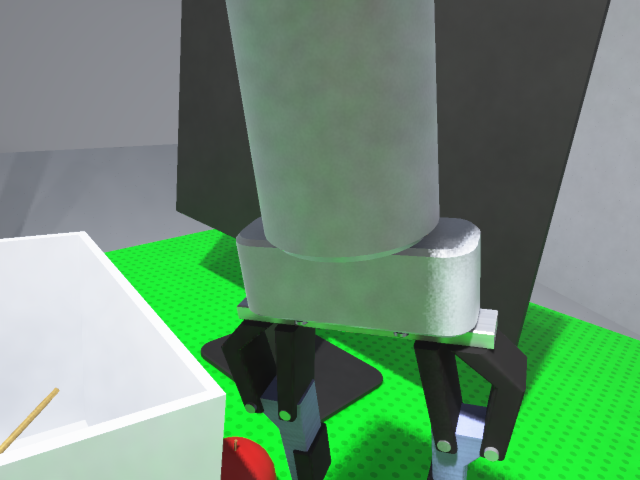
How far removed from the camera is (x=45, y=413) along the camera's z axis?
1.787 feet

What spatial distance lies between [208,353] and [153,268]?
1.098 ft

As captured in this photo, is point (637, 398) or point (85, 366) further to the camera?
point (637, 398)

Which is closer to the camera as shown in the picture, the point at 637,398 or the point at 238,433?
the point at 238,433

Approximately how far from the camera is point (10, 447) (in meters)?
0.525

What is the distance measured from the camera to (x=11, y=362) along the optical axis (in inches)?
19.95

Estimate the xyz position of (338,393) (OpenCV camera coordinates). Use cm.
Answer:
(2.4, 19.6, 66.3)

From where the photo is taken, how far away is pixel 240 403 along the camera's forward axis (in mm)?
638

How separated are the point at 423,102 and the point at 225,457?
0.404 m

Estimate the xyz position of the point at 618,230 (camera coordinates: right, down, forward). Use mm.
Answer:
(1439, -46, 2506)

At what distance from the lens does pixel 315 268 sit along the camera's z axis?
0.160 m

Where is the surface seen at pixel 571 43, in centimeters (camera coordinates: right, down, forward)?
(20.2, -15.8, 41.8)

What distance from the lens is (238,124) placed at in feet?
2.328

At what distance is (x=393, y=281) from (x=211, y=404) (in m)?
0.182

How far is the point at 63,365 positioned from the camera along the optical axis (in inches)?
21.25

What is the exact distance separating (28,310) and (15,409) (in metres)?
0.109

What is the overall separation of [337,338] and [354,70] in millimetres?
723

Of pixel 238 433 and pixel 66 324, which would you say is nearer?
pixel 66 324

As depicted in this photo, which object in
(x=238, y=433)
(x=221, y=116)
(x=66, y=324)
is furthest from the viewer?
(x=221, y=116)

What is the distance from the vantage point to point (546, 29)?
429 millimetres

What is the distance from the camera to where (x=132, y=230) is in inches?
117.43

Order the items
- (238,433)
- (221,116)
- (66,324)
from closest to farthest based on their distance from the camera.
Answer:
1. (66,324)
2. (238,433)
3. (221,116)

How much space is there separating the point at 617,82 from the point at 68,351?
2.711 metres
